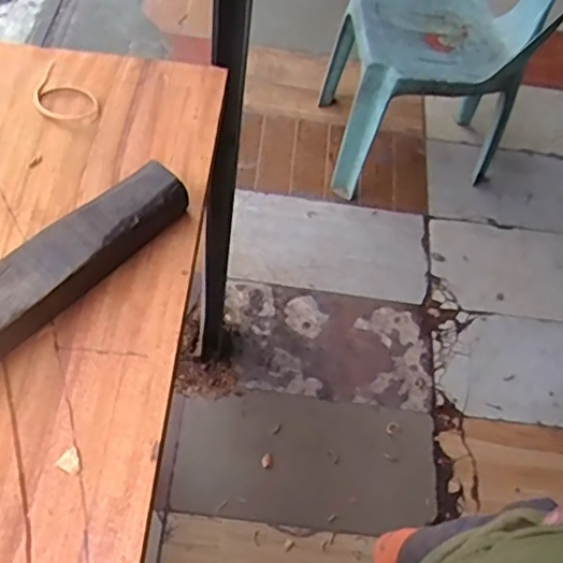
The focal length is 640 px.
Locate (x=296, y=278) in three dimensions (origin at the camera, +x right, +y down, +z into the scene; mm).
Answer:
(37, -5, 1708)

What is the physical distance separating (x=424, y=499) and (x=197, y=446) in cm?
52.9

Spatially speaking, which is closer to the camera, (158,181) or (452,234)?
(158,181)

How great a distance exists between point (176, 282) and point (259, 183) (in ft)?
4.27

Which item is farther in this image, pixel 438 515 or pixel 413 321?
pixel 413 321

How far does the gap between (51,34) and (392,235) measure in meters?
1.30

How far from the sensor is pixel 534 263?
6.030 ft

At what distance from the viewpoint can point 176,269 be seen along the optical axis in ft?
1.94

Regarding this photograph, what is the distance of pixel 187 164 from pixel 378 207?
1.25 metres

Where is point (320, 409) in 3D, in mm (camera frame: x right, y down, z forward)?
(92, 307, 1513)

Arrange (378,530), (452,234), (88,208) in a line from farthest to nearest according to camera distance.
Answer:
(452,234)
(378,530)
(88,208)

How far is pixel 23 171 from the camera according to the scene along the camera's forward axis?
2.101ft

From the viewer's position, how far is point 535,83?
6.999 ft

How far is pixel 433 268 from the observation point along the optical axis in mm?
1787

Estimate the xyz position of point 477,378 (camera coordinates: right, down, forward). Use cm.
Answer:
(48.5, 24.4, 160.4)

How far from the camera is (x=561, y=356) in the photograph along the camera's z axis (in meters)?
1.66

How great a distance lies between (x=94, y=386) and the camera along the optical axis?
0.53m

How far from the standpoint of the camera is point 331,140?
1.97 meters

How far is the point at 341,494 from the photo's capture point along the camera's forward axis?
1.43m

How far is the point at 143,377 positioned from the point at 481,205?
5.166 ft

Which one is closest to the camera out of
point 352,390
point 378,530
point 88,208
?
point 88,208

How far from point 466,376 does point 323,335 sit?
0.37 metres

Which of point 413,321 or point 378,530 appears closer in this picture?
point 378,530
